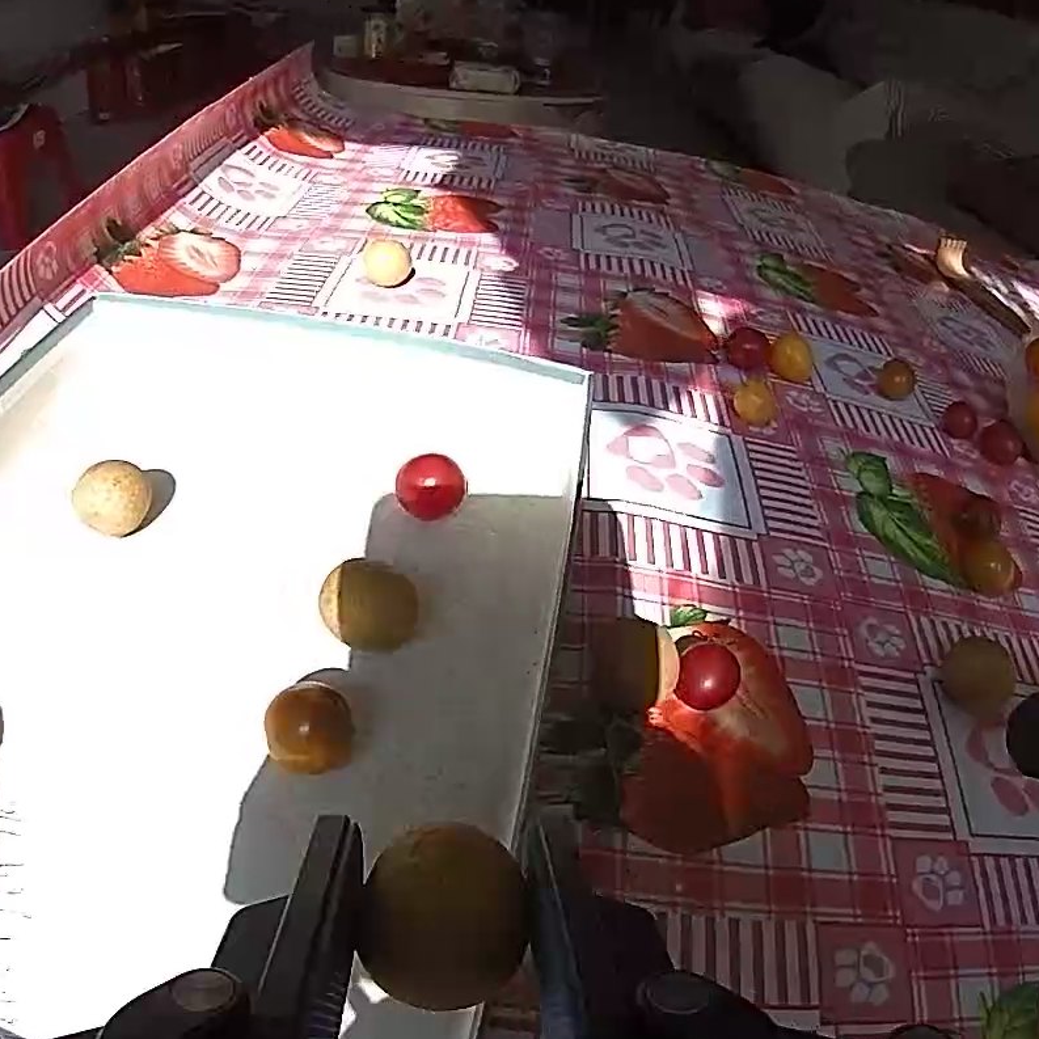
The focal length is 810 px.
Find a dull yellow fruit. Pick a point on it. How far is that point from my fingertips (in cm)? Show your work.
Where the fingertips would meet: pixel (441, 842), depth ≈ 13.1 cm
Dull yellow fruit: pixel (366, 602), depth ≈ 21.1 cm
Forward = object depth − fingertip depth = 21.1 − 13.1 = 8.0 cm
Right of the fingertips ≈ -2.0 cm
Down from the fingertips ≈ -4.3 cm
Straight-line distance = √(forward² + right² + down²) = √(8.0² + (-2.0)² + (-4.3)²) = 9.3 cm
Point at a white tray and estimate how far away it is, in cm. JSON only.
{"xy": [132, 666], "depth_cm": 21.5}
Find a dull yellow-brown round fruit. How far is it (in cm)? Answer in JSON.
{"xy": [446, 903], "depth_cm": 10.4}
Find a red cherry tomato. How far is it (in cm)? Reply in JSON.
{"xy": [431, 484], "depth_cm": 25.3}
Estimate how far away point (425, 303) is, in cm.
37.5
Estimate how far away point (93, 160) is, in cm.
210.6
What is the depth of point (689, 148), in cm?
227.3
